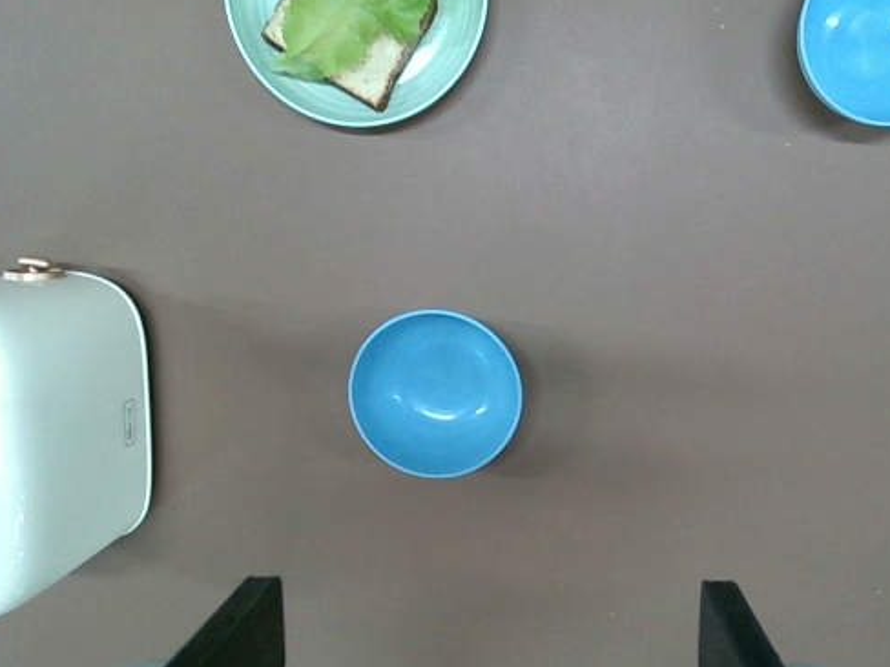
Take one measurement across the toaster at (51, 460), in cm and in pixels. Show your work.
Physical size ≈ 24.4 cm
Edge pixels: (51, 263), (51, 584)
Size in pixels = 584 - 263 = 321 px
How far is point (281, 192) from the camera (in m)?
0.572
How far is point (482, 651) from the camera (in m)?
0.642
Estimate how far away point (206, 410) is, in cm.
60.9
